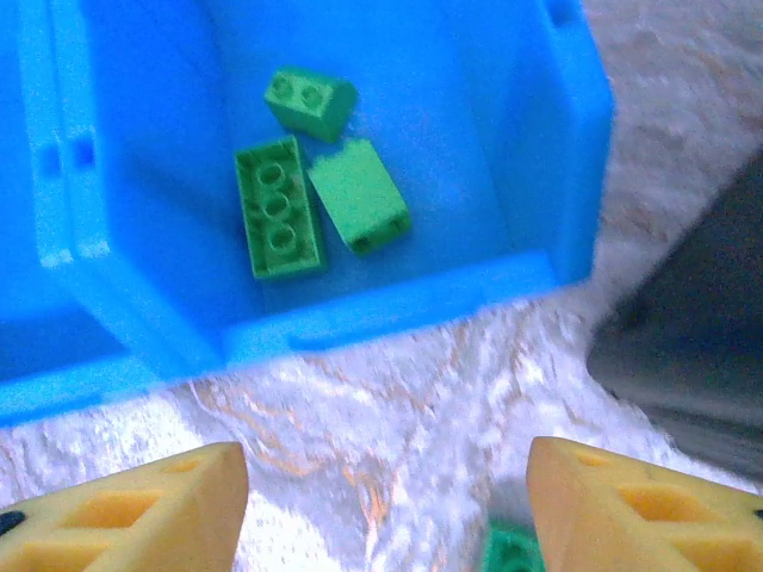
[request] How much approach distance remains between the fingertips and the bright blue plastic tray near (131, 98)?
A) 8 inches
B) 17 inches
C) 4 inches
D) 36 inches
[reply] C
[request] Within 1.8 inches, is the end effector aimed at the small green plastic brick near (364, 203)?
A) Yes
B) No
[reply] A
[request] fingertips to the small green plastic brick near (364, 203), forward component along the tool axis only?
A) 10 inches
B) 5 inches
[reply] B
[request] From the wrist cam's point of view, where is the bright blue plastic tray relative to the gripper's aim, horizontally and vertically?
A) left: 3 inches, down: 2 inches
B) right: 3 inches, down: 2 inches
C) right: 3 inches, up: 2 inches
D) left: 3 inches, up: 2 inches
[reply] D
